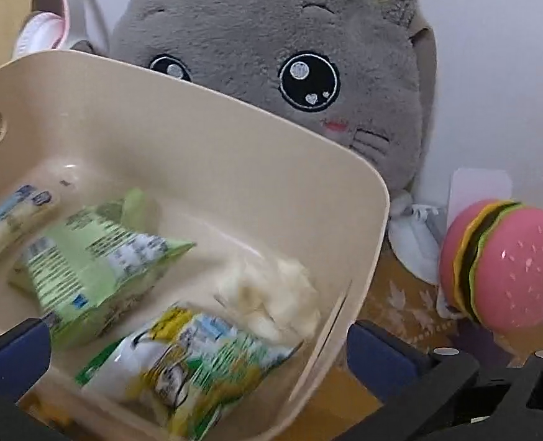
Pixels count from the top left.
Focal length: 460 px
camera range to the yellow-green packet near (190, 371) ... 9 inches
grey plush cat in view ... Yes
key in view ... No
